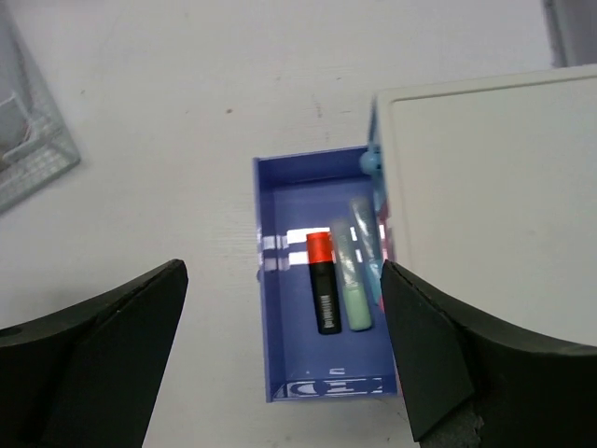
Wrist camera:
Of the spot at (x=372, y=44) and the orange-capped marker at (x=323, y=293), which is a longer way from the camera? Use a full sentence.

Between the spot at (x=372, y=44) and the orange-capped marker at (x=323, y=293), the one lying at greater depth is the spot at (x=372, y=44).

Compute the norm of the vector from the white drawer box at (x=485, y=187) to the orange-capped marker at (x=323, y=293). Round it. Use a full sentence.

The vector from the white drawer box at (x=485, y=187) to the orange-capped marker at (x=323, y=293) has a length of 8in.

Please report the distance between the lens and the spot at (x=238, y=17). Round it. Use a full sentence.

Looking through the camera, the spot at (x=238, y=17) is about 19in away.

